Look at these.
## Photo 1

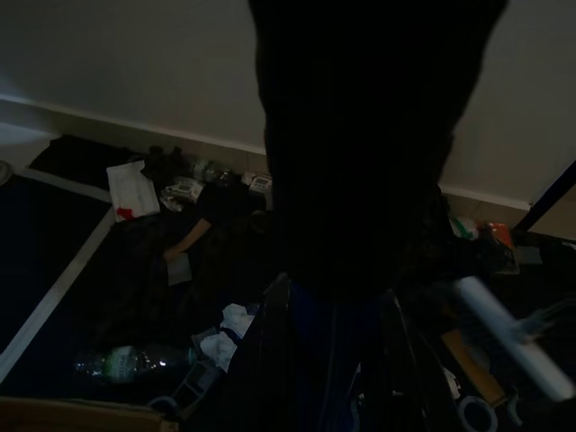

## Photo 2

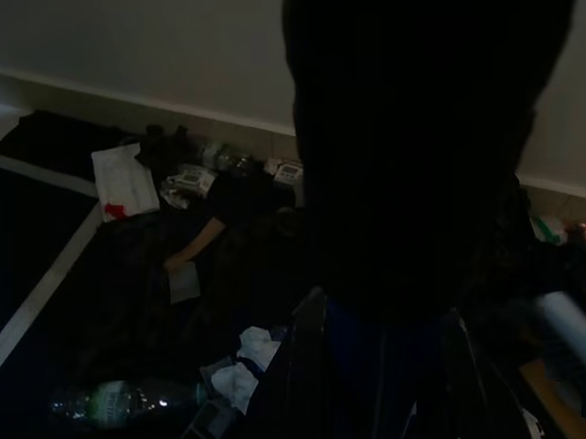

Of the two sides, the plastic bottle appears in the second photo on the left.
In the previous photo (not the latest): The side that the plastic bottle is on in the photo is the left.
